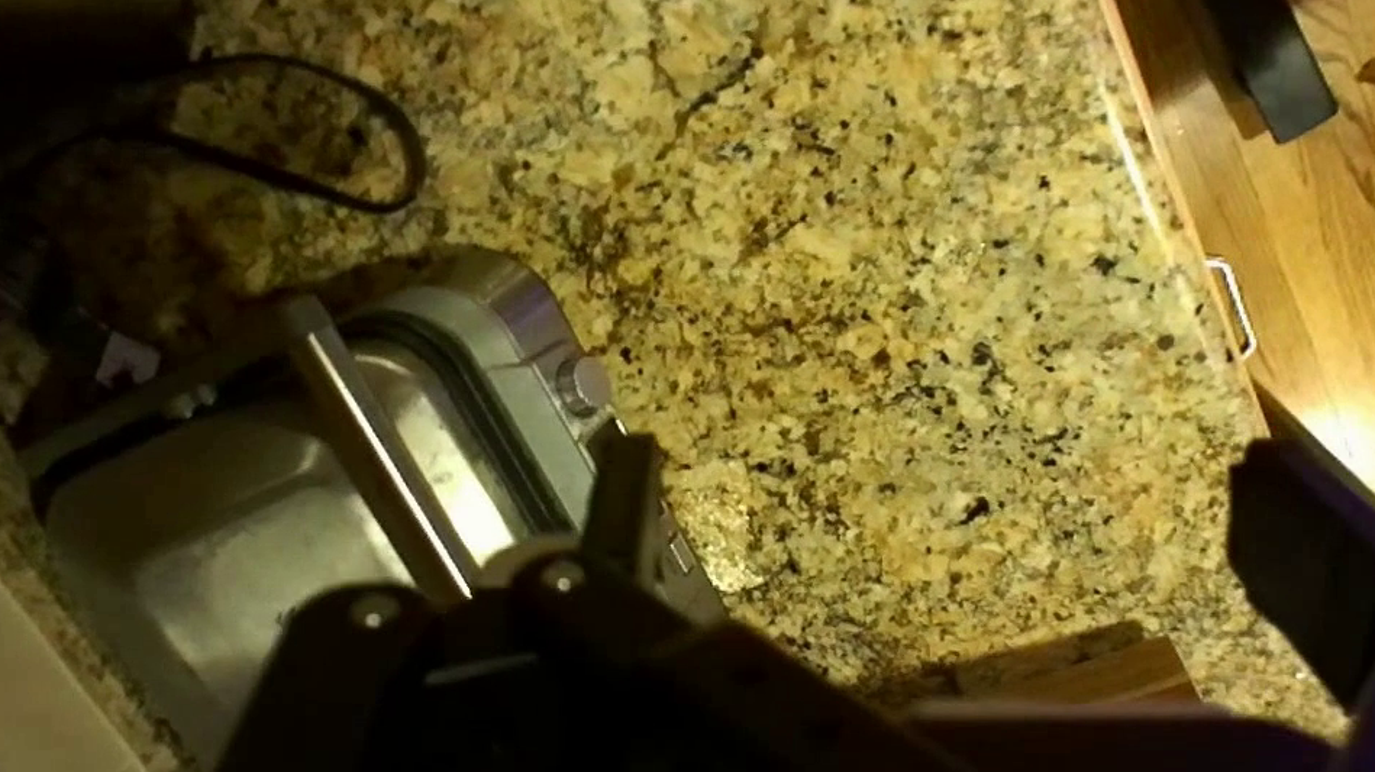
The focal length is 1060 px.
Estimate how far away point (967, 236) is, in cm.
58.3
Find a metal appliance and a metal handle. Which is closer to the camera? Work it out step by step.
Metal appliance: at (233, 497), depth: about 50.8 cm
Metal handle: at (362, 432), depth: about 43.1 cm
Comparison: 43.1 < 50.8
Answer: metal handle
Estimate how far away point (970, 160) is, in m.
0.57
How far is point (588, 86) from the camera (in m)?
0.57
